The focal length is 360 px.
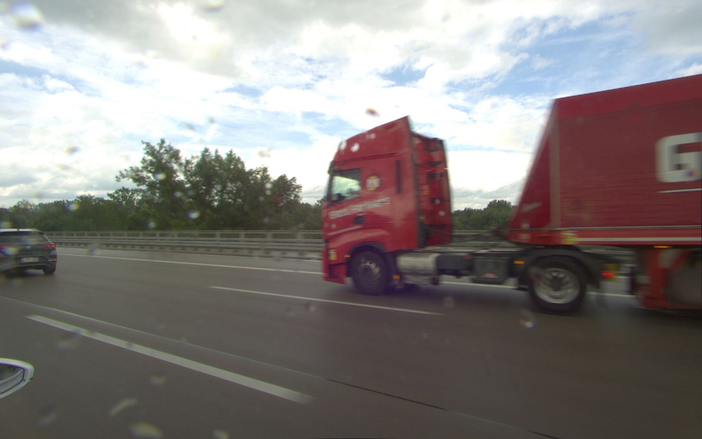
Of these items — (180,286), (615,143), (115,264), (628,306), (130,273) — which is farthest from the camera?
(115,264)

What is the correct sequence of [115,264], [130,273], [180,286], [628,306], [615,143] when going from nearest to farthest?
1. [615,143]
2. [628,306]
3. [180,286]
4. [130,273]
5. [115,264]

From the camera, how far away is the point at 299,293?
8.52 m

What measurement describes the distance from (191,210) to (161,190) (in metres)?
5.81

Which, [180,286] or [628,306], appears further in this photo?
[180,286]

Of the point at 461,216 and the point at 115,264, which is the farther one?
the point at 115,264

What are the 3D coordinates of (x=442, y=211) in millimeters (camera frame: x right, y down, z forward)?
(1867, -288, 7329)

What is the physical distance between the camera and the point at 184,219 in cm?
4743

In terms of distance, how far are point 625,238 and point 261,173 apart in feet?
167

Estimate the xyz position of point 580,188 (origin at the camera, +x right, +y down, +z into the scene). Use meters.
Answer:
(4.00, -0.63, 6.27)

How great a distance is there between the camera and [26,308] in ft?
22.1

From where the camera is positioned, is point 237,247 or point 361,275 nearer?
point 361,275

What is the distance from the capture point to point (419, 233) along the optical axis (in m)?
7.60

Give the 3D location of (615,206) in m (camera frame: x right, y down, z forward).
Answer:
(4.31, -0.30, 5.86)

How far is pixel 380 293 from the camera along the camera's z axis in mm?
8457

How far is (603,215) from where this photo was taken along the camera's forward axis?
5.94m

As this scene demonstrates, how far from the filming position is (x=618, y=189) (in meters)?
5.86

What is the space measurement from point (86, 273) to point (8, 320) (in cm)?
709

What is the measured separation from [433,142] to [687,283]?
4.79 metres

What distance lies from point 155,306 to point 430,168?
20.0 feet

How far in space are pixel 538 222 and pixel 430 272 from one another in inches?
90.3

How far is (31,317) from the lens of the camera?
6141 millimetres

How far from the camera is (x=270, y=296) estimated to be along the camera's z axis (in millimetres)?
8059
